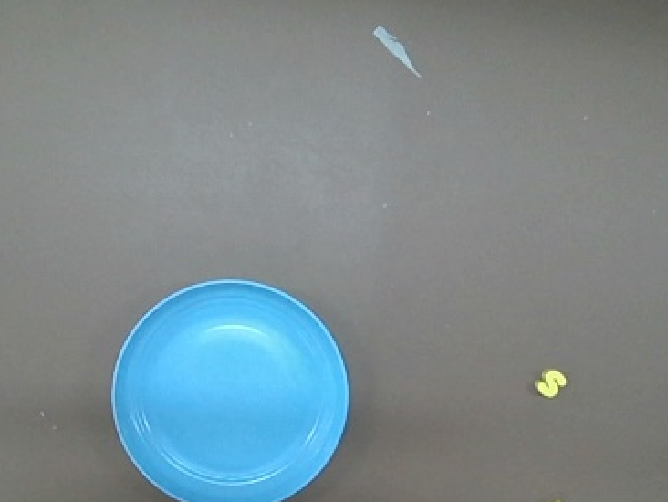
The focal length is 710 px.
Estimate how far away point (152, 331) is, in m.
0.592
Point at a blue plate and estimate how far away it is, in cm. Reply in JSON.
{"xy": [232, 376], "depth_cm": 60.9}
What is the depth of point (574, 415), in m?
0.627
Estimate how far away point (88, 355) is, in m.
0.610
